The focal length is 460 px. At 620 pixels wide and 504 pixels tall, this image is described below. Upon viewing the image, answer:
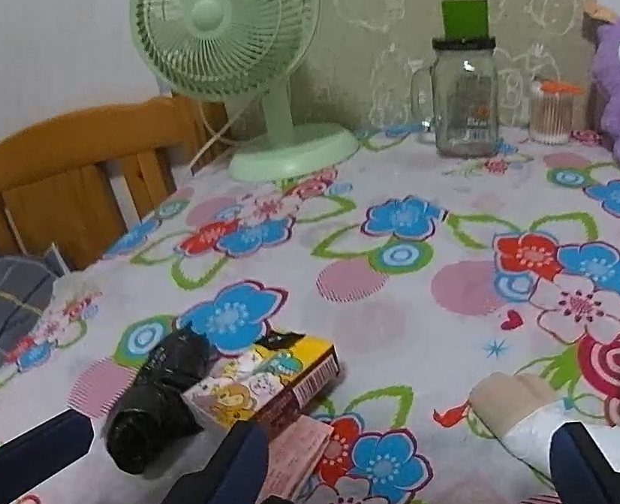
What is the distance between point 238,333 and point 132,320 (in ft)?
0.348

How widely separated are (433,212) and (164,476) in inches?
12.06

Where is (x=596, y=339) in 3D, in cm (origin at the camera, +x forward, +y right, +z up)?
(23.2, 16.8, -4.9)

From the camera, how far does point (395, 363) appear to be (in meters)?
0.255

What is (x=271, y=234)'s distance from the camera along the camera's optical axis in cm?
43.0

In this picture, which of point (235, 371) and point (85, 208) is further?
point (85, 208)

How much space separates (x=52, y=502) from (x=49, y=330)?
0.196 meters

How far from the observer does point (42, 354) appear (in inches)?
13.63

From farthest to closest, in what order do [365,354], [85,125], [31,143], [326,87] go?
[31,143] > [85,125] > [326,87] > [365,354]

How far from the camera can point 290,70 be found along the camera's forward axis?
478 mm

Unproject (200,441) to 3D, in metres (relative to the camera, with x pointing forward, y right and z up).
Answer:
(0.236, -0.064, -0.101)

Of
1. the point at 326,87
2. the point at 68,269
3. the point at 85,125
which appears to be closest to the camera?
the point at 326,87

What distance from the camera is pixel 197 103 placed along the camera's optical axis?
0.684 m

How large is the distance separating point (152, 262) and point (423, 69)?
435mm

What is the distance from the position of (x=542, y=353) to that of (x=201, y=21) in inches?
16.83

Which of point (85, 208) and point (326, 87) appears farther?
point (85, 208)

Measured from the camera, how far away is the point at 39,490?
22.3cm

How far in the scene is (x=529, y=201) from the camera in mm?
393

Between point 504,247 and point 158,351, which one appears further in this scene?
point 504,247

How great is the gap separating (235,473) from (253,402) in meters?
0.118

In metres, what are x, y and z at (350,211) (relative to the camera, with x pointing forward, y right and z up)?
(0.439, 0.038, 0.039)

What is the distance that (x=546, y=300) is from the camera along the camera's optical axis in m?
0.271

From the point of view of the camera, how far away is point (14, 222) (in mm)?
1018
